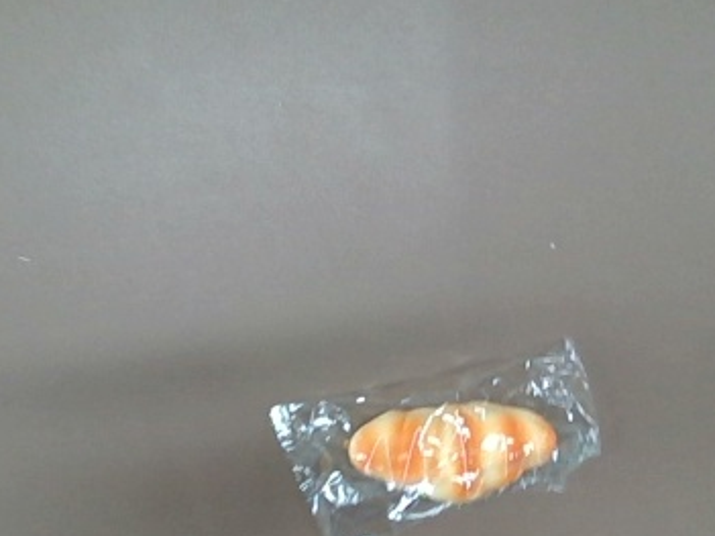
Need to know how long the wrapped bread roll at <451, 449> is before moving on.
[A] 26.3 centimetres [B] 6.8 centimetres [C] 3.5 centimetres [D] 13.4 centimetres
Answer: [D] 13.4 centimetres
Is the wrapped bread roll at <451, 449> more than 4 centimetres in width?
[A] Yes [B] No
Answer: [A] Yes
What distance separates the wrapped bread roll at <451, 449> from the camera?
[A] 82.0 centimetres [B] 49.9 centimetres
Answer: [B] 49.9 centimetres
